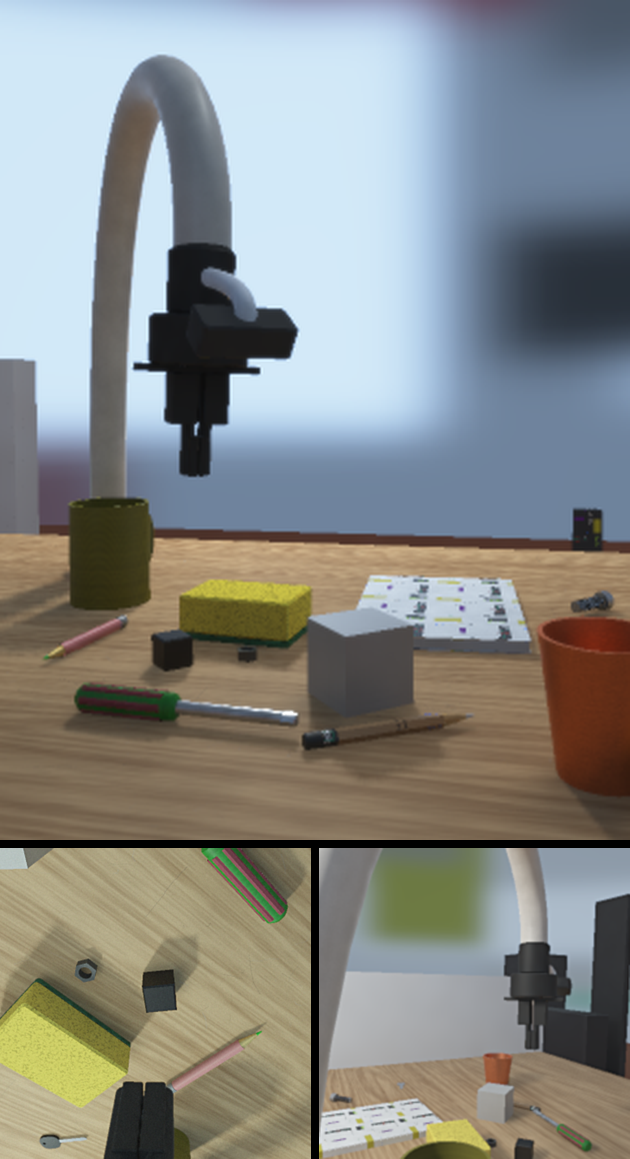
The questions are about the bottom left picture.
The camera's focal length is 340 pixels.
**Please report the distance between the lens and the pen @ (x=212, y=1062). Tell me briefly.**
The depth is 33.2 cm.

**Find the distance between the nut @ (x=84, y=975) and the sponge @ (x=58, y=1045). Tell me briefly.**
6.1 cm

**How far is the cube @ (x=159, y=990) from where the picture was taken? Tell me briefly.**
I'd say 26.6 cm.

